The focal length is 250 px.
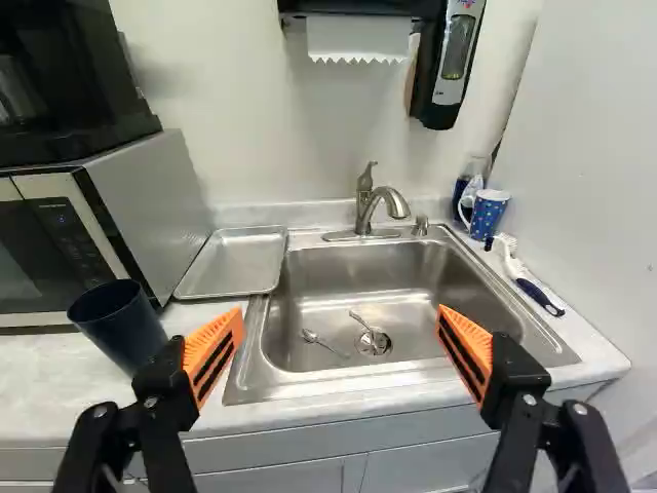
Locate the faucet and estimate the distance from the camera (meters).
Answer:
(363, 211), 0.730 meters

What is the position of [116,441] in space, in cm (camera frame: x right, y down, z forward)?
(-9.5, 7.7, 10.1)

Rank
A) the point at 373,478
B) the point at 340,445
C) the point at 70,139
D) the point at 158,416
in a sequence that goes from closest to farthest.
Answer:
1. the point at 158,416
2. the point at 70,139
3. the point at 340,445
4. the point at 373,478

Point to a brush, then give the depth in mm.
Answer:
[531, 286], 575 mm

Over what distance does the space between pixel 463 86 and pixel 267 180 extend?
0.593 metres

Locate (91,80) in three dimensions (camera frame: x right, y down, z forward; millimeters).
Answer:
(-411, -297, 388)

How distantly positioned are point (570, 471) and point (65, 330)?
820mm

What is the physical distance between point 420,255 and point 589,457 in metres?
0.754

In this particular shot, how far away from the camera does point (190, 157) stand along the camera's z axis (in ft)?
2.354

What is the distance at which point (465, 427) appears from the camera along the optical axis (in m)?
0.482

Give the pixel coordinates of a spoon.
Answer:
[309,335]

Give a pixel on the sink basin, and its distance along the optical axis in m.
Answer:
[430, 282], 0.841 m

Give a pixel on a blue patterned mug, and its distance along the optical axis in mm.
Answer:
(491, 214), 729 mm

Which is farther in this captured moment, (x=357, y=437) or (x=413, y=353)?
(x=413, y=353)

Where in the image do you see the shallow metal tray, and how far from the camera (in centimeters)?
[234, 262], 70.6 centimeters

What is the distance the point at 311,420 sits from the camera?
15.79 inches

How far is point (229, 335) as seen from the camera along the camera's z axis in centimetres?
16.2

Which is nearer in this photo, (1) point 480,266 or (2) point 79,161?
(2) point 79,161

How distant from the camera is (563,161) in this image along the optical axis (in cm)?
54.8

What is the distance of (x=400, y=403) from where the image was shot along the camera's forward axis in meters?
0.404

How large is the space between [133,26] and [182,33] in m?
0.108

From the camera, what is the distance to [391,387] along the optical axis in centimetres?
41.1

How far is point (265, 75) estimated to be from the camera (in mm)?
629
